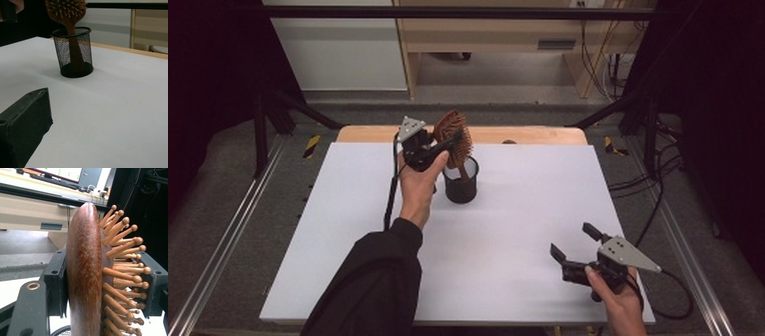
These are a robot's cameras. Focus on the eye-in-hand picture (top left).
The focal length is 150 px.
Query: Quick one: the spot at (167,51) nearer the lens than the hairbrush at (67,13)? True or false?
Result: false
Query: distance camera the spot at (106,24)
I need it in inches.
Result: About 62.5 inches.
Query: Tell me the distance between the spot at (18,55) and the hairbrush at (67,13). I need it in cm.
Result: approx 28.6 centimeters
